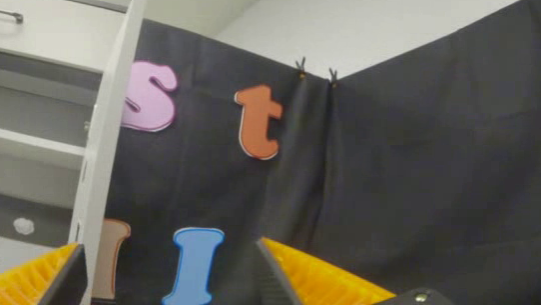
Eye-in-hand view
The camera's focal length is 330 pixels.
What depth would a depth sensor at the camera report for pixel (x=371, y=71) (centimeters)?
115cm
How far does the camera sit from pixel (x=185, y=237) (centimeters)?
84cm
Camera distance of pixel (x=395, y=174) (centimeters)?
97cm
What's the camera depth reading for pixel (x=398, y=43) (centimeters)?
118cm
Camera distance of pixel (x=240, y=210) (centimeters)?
95cm
